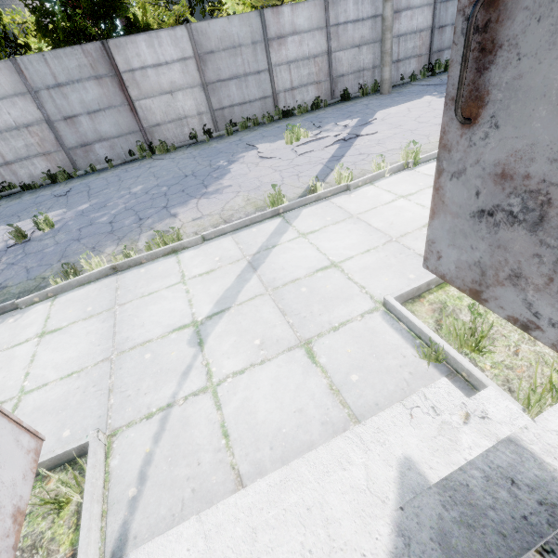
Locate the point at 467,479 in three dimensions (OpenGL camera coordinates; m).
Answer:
(0.80, -0.85, -1.24)

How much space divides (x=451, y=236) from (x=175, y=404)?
8.82 ft

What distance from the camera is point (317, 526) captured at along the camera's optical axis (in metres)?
1.45

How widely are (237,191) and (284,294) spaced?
4.11 meters

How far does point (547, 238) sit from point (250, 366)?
2528 millimetres

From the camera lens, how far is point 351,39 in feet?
43.3

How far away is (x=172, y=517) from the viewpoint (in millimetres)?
2119

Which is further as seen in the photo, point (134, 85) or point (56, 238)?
point (134, 85)

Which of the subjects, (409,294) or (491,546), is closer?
(491,546)

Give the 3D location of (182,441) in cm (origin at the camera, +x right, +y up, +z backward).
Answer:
(-82, -139, -254)

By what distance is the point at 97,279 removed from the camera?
4979mm

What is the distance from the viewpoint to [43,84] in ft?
33.7

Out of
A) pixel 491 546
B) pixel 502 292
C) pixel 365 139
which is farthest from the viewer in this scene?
pixel 365 139

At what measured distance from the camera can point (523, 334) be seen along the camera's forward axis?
2.72m

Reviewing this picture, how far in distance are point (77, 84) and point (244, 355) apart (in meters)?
12.6

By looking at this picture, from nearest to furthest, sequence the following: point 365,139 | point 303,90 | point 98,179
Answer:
point 365,139, point 98,179, point 303,90

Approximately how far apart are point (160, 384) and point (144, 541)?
127 centimetres

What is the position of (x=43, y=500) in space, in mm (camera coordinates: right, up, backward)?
(-1688, -1588, -2143)

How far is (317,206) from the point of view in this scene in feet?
18.5

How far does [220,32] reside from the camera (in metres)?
11.3

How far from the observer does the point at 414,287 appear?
10.7 ft

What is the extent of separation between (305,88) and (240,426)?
1488cm

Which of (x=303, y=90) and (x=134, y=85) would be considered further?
(x=303, y=90)
